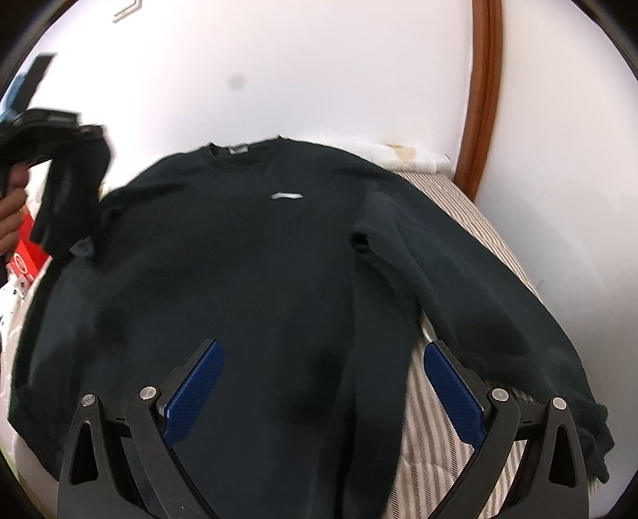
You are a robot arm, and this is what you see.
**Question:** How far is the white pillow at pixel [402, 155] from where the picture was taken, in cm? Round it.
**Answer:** 42cm

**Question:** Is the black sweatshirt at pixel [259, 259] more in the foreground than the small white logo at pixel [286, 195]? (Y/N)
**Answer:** Y

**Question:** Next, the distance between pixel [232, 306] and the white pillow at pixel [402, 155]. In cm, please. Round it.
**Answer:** 41cm

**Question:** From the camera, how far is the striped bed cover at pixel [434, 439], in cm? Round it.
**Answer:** 13cm

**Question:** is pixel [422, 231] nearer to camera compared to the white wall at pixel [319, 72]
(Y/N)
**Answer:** Y

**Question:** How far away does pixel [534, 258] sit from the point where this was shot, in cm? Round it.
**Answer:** 32cm

